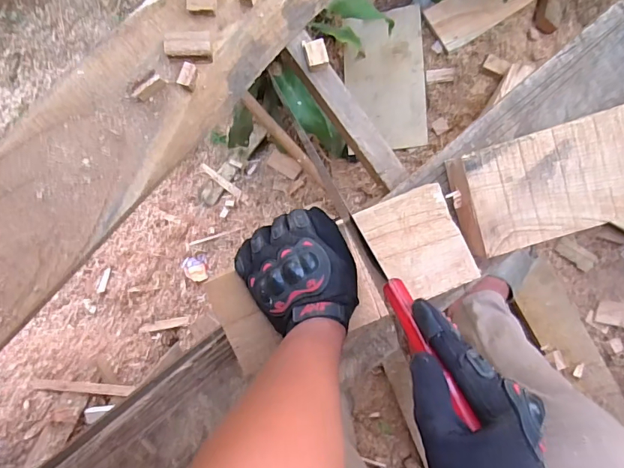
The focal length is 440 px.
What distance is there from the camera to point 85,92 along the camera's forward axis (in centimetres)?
55.1

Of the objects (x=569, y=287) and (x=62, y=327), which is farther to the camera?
(x=62, y=327)

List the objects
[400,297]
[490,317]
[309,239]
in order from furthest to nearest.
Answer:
[490,317] > [309,239] > [400,297]

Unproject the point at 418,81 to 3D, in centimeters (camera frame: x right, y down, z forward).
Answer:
(29.3, -42.2, 122.7)

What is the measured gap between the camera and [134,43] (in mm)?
556

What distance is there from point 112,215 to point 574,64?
60.2cm

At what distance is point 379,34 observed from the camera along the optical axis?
4.089 ft

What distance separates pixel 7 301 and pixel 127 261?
2.704 feet

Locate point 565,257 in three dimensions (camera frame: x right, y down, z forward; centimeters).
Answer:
(67.3, 6.3, 117.8)

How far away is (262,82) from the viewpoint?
131.4 cm

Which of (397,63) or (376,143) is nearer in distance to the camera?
(376,143)

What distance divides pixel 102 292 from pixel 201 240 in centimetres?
34.4

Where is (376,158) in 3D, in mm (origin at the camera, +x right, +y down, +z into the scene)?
(85, -99, 582)

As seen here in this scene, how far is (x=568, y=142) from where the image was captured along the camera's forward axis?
0.488 metres

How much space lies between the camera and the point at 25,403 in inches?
47.41

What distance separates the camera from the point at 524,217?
0.494 metres

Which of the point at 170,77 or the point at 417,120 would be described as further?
the point at 417,120

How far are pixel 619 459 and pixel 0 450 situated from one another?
1.407 m

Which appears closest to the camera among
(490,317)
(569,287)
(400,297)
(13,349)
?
(400,297)

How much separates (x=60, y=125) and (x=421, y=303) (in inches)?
19.19

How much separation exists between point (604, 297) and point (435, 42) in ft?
2.725

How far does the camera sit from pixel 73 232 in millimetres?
561

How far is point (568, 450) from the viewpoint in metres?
0.533
